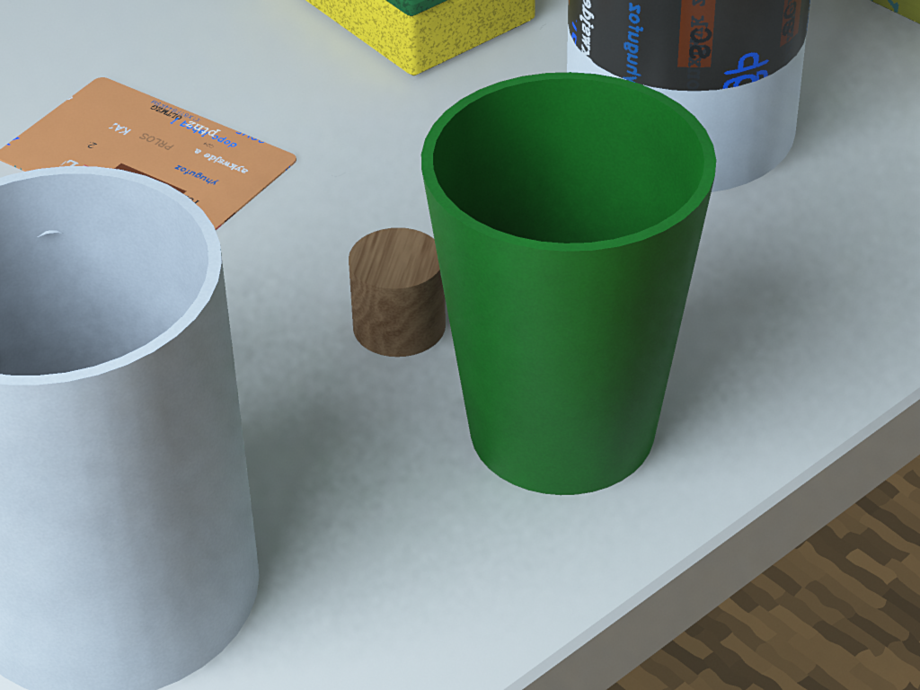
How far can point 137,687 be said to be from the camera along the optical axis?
0.534 m

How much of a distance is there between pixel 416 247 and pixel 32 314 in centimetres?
12.7

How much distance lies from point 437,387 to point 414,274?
0.033 meters

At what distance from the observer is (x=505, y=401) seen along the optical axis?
0.562m

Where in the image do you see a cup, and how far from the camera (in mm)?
[558,308], 528 mm

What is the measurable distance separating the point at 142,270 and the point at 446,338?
125 millimetres

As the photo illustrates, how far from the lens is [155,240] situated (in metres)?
0.524

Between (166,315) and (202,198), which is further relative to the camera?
(202,198)

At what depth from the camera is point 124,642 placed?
20.55 inches

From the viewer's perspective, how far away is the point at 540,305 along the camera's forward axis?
52.8 cm

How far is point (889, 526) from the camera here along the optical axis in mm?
1409

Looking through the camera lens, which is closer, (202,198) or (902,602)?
(202,198)

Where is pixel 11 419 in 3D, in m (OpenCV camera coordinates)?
(-0.098, 0.016, 0.469)

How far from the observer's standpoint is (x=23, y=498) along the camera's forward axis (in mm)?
486

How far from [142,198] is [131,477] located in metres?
0.072

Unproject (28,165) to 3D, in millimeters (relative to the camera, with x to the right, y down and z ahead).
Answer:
(-141, -58, 698)

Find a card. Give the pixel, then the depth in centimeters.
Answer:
(152,146), 70.4 centimeters

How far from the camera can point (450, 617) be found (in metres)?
0.553

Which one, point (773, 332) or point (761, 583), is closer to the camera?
point (773, 332)
